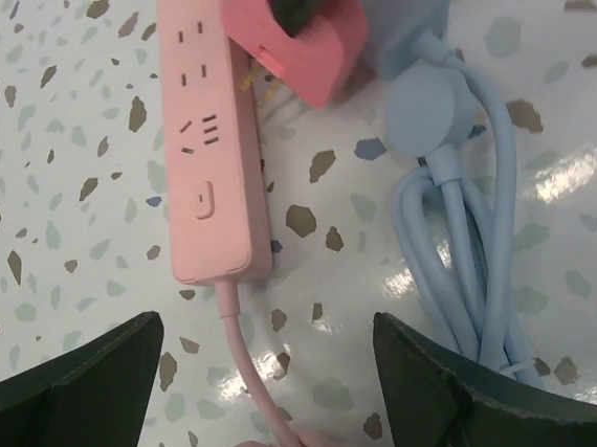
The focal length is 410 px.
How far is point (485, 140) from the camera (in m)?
0.185
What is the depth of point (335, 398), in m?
0.190
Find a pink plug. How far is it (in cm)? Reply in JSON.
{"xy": [315, 62], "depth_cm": 16.8}
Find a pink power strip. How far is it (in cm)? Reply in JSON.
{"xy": [217, 214], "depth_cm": 18.9}
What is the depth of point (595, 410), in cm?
6.9
